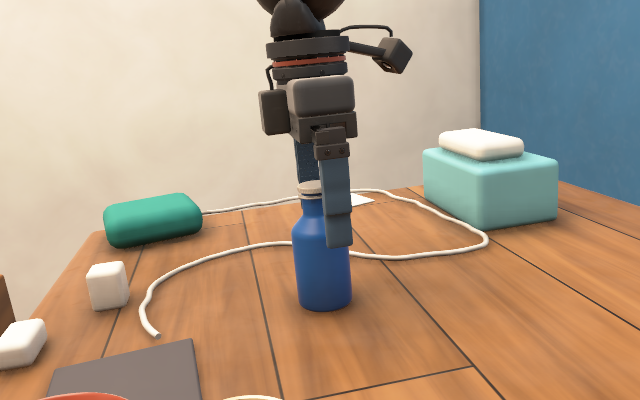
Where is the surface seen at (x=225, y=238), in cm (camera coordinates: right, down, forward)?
(-12.9, 5.3, 71.7)

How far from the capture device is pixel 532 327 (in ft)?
1.39

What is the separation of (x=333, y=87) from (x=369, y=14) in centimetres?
160.3

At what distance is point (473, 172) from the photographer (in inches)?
25.04

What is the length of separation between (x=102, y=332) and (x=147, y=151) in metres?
1.45

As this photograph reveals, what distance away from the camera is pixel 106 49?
173.8 cm

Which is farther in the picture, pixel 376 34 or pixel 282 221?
pixel 376 34

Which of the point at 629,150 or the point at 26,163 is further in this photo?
the point at 26,163

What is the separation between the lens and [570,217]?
0.67 meters

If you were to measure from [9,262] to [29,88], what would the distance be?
61.2 centimetres

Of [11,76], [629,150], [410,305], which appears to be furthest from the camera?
[11,76]

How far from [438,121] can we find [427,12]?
403mm

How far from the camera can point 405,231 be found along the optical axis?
678 millimetres

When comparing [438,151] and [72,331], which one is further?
[438,151]

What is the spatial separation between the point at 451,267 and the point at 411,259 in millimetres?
47

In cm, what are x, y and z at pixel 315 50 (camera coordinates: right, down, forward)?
(-0.4, -11.6, 40.8)

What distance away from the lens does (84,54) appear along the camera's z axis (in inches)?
68.06

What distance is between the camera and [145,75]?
1.78 meters

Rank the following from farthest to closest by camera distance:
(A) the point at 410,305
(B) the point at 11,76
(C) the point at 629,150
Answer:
(B) the point at 11,76, (C) the point at 629,150, (A) the point at 410,305

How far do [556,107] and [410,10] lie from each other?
64.6 centimetres

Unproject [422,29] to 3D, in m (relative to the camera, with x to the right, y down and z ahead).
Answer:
(0.377, -0.628, 1.932)

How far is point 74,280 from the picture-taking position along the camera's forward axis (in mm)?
617

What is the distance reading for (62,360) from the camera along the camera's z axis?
1.451 feet
